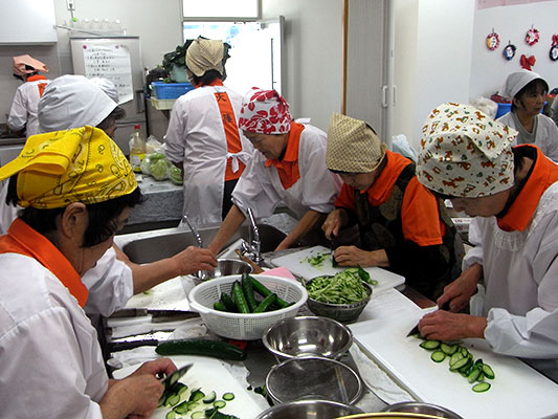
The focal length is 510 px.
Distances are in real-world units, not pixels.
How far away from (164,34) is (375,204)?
17.4 ft

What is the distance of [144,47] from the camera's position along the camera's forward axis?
669cm

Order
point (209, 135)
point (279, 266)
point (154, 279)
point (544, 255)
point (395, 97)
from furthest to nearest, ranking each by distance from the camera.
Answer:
point (395, 97) → point (209, 135) → point (279, 266) → point (154, 279) → point (544, 255)

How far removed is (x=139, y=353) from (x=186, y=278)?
63 cm

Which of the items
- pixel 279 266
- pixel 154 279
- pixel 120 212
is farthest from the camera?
pixel 279 266

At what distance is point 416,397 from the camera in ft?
4.58

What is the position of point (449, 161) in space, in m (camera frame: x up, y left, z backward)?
(0.14, -0.50, -1.51)

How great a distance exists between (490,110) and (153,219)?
3.59m

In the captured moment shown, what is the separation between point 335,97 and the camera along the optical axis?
5.69 meters

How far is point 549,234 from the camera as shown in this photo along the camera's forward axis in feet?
5.08

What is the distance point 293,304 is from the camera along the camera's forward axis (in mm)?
1727

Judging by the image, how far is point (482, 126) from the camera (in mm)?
1505

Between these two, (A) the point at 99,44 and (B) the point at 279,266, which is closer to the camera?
(B) the point at 279,266

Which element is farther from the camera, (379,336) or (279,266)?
(279,266)

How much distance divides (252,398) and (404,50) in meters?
4.47

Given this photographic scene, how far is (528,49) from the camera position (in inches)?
238

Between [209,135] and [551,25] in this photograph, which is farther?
[551,25]

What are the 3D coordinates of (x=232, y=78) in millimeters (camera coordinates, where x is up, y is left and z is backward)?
(1858, 652, -7262)

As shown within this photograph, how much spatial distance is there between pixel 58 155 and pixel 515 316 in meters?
1.34

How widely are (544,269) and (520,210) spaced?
193 millimetres

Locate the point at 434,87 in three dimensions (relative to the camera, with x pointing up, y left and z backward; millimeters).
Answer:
(1215, -1554, -5142)

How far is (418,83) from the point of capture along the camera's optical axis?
506 centimetres

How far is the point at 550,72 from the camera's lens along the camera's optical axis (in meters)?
6.17
